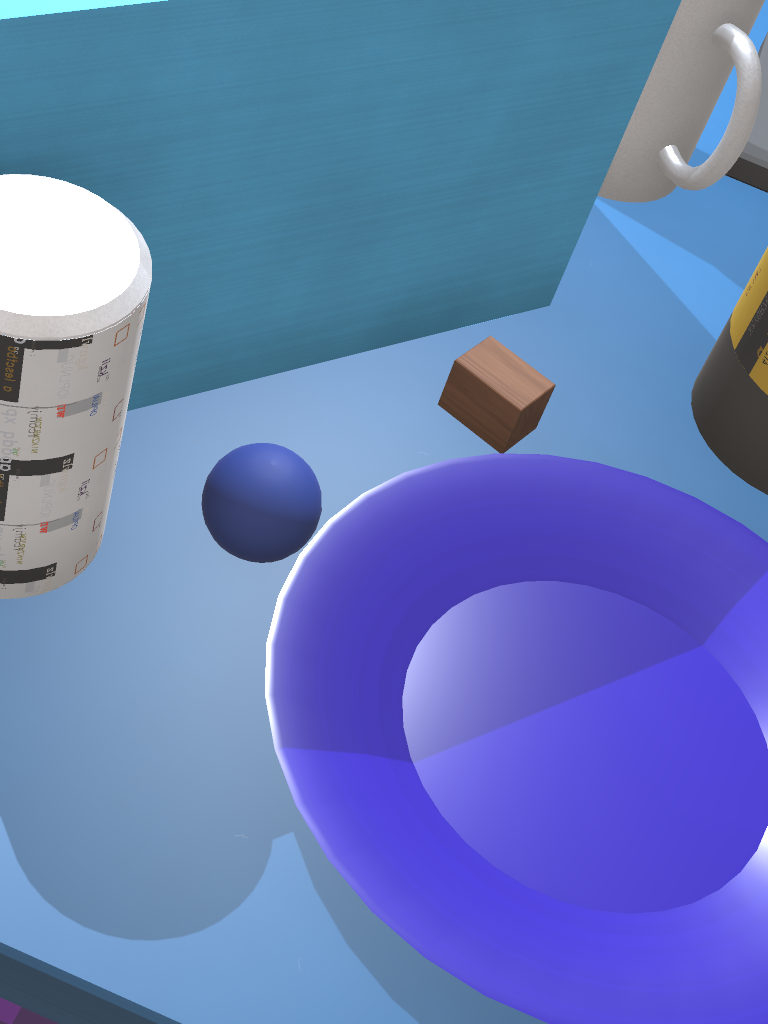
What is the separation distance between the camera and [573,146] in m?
0.61

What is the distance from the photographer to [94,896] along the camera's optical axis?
1.524 ft

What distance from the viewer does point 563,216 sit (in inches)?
25.23

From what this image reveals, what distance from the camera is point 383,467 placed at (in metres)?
0.60

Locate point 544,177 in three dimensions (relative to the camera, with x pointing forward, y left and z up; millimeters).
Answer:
(615, -60, 124)

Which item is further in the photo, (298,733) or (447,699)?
(447,699)

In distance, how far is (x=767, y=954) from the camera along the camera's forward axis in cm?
49.2

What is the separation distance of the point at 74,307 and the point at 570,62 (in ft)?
0.73

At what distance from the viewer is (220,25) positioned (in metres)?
0.47

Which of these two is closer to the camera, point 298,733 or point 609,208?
point 298,733

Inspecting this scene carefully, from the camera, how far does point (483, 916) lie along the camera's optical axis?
0.48 meters

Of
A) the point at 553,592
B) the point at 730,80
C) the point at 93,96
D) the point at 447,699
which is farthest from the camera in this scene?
the point at 730,80

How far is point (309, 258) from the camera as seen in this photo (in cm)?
57.7

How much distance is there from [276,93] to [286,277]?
8.5 cm

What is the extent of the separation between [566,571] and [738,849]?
0.11 metres

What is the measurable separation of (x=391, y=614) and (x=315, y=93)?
6.65 inches

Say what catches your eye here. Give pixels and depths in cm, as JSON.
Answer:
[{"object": "block", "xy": [496, 394], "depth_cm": 60.6}]

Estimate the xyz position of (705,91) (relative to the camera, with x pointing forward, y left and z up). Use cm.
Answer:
(70.9, -13.8, 18.0)
